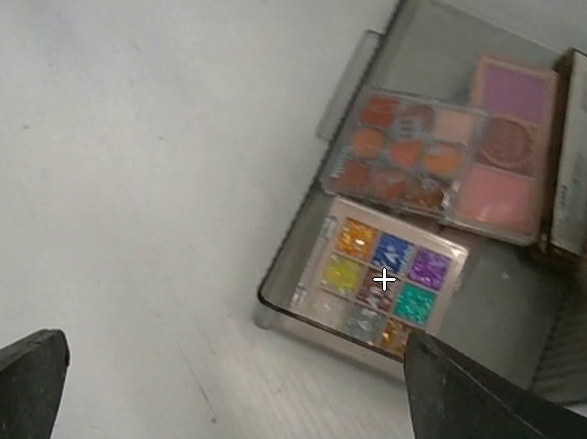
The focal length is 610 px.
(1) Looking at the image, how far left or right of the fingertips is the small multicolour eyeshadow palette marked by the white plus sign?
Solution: right 6.7 cm
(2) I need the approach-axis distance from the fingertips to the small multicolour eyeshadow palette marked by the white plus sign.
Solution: 10.8 cm
